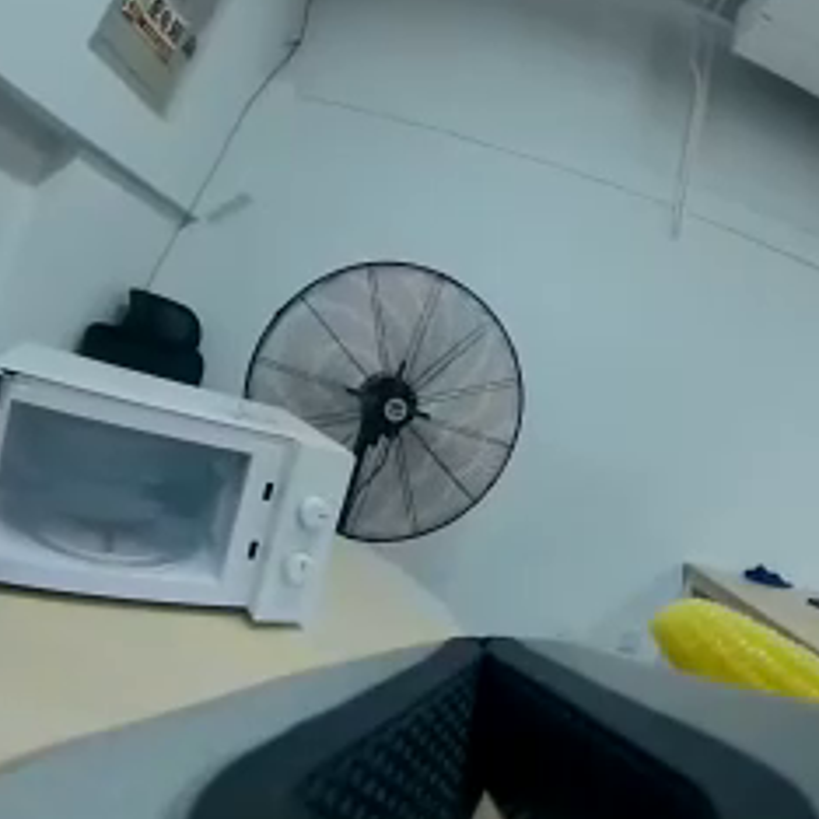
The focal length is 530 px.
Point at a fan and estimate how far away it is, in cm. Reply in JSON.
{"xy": [393, 362], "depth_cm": 144.9}
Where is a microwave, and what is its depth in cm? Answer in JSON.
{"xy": [33, 453], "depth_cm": 61.3}
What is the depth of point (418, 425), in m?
1.491
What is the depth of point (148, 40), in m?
1.231
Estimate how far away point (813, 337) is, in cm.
205.4
